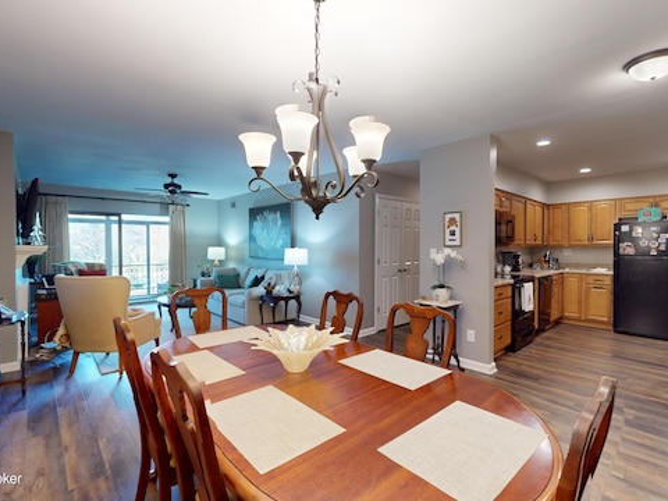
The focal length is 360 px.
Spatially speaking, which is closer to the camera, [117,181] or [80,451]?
[80,451]

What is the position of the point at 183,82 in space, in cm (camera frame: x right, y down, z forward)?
(-101, -112, 241)

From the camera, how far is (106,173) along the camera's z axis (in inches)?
220

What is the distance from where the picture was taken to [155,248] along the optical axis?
26.8ft

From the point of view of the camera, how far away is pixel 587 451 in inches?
29.4

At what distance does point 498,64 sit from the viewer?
7.09 ft

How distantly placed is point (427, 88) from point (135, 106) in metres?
2.24

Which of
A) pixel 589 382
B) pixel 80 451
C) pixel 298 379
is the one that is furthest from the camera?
pixel 589 382

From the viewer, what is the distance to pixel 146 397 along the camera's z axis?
1419mm

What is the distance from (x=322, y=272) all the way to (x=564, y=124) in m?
3.65

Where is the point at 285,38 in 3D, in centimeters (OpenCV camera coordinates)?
(-25, -113, 190)

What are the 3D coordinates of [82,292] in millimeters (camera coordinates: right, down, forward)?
(-2350, 398, 3364)

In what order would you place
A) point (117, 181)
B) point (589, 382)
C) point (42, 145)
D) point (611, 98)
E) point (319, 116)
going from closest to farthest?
1. point (319, 116)
2. point (611, 98)
3. point (589, 382)
4. point (42, 145)
5. point (117, 181)

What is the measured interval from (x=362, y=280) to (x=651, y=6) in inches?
157

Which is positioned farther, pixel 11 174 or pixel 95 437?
pixel 11 174

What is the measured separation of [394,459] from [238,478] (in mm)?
415

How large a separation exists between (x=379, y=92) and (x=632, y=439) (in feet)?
9.61

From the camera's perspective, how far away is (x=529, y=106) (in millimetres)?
2808

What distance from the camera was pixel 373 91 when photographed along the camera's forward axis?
8.28 ft

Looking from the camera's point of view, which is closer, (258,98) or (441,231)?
(258,98)

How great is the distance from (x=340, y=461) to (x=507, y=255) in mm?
5183

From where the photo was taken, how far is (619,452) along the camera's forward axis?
224cm

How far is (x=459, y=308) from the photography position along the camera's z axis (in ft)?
12.4
